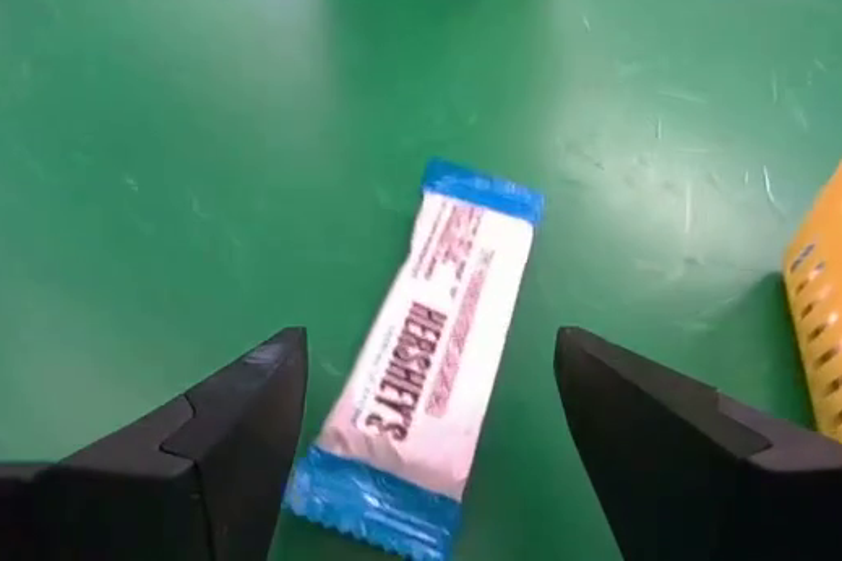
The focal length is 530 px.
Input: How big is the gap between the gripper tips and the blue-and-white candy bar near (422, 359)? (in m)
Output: 0.012 meters.
